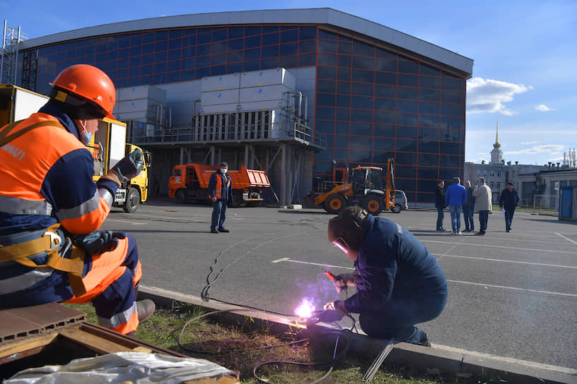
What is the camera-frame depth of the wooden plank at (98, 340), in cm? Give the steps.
Edges: (59, 332), (130, 350)
Actual span parallel to the image plane ≈ 35.1 cm
Span in pixels = √((130 - 59)² + (350 - 332)²) = 73 px
Focal length ≈ 370 px
Depth = focal length × actual span / span in pixels = 370 × 35.1 / 73 = 177.9 cm
